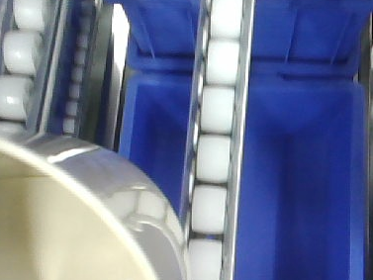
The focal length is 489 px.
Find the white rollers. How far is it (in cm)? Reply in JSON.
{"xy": [212, 163], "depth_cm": 33.6}
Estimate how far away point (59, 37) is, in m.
0.372
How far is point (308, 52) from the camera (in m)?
0.711
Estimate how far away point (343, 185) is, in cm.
70.3
